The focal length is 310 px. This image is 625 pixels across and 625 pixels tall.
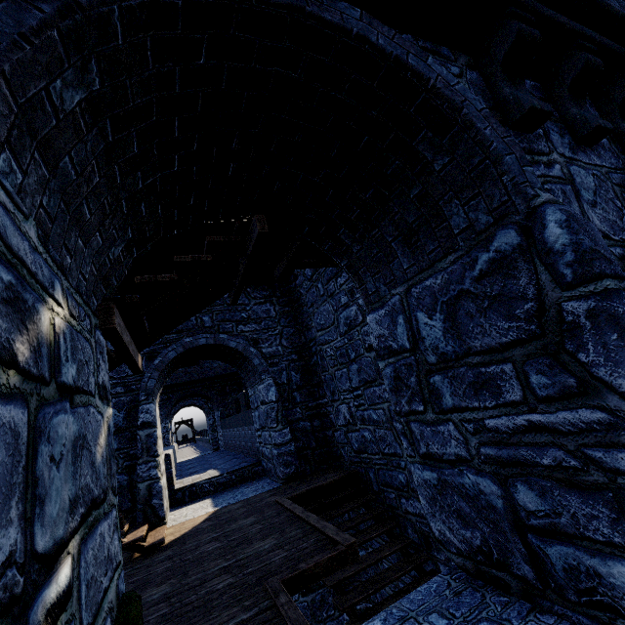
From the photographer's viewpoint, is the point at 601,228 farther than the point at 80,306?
Yes

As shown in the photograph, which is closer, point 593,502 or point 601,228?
point 593,502

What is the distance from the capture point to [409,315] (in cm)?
326

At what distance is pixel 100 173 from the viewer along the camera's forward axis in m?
1.93

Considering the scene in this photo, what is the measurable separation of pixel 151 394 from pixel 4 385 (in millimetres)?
7791

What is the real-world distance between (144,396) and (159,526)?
2.93m

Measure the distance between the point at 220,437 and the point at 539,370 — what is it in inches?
806

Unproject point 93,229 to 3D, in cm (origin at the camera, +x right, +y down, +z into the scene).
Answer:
(-148, -57, 212)

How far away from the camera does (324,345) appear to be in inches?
343

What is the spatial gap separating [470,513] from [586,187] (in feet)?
10.1

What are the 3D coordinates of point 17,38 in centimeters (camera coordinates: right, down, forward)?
(-107, -99, 113)

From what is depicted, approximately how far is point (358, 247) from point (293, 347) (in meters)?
6.57

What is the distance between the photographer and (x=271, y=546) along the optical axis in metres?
4.68

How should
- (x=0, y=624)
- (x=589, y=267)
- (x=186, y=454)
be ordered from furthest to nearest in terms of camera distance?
(x=186, y=454) > (x=589, y=267) > (x=0, y=624)

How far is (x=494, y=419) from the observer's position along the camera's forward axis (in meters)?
2.52

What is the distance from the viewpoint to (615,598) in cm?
192

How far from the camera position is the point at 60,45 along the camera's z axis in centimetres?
129

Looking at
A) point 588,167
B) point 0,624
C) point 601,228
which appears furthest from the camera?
point 588,167

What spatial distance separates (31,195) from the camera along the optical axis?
1379 mm

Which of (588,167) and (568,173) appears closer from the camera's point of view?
(568,173)

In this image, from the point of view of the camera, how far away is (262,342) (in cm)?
952

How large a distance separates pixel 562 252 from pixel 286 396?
26.7 ft

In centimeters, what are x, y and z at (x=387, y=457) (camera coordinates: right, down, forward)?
(159, 309, 666)
